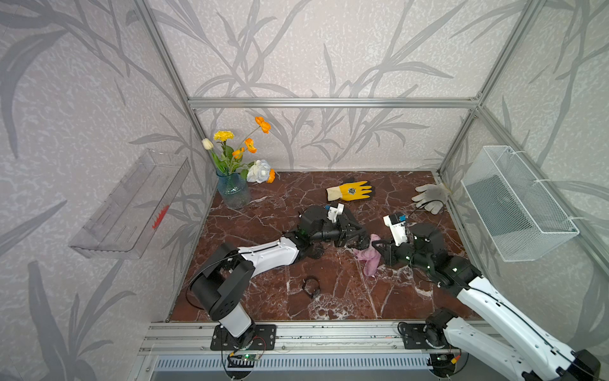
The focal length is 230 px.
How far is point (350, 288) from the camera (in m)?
0.856
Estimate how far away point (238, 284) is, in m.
0.448
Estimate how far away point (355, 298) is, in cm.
83.3
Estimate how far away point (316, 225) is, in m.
0.665
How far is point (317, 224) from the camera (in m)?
0.659
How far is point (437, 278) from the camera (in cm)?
53.8
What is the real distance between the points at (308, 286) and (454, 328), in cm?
46.8
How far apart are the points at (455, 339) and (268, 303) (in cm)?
57.5
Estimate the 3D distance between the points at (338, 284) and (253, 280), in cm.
31.8
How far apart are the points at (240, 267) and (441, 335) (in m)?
0.583
